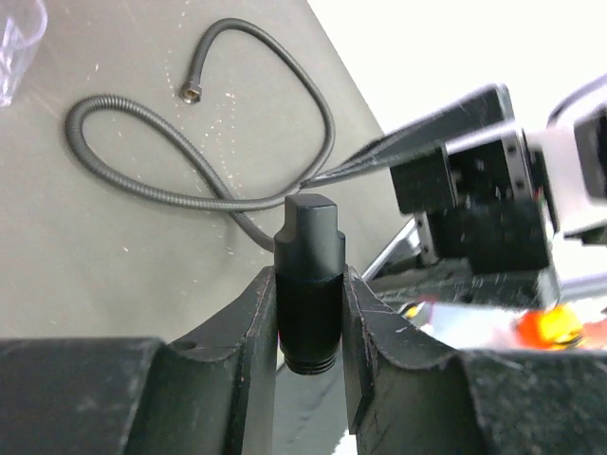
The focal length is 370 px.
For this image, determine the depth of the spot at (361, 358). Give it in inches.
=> 3.2 inches
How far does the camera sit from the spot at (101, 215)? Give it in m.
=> 0.339 metres
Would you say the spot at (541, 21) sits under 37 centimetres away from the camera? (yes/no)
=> no
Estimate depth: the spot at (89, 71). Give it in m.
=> 0.376 metres
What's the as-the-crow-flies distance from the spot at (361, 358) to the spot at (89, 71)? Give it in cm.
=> 42.2 centimetres
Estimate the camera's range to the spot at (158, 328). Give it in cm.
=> 34.0 centimetres
